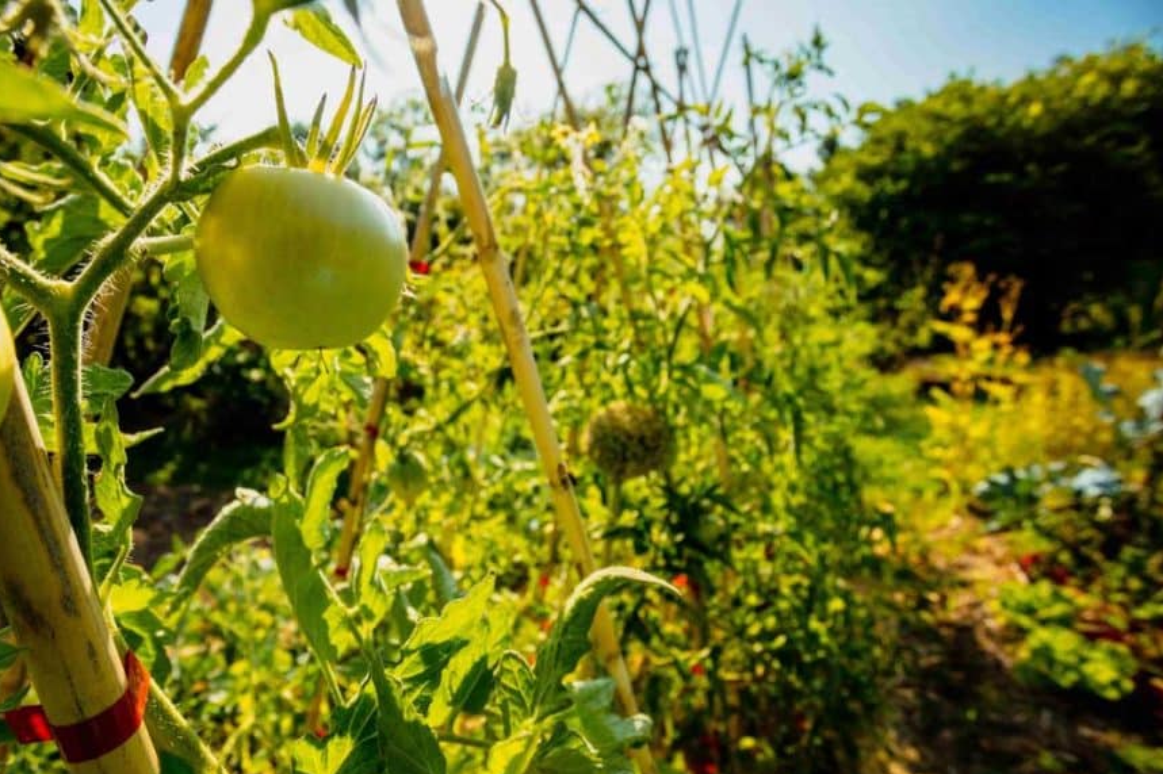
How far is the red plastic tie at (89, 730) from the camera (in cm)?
33.5
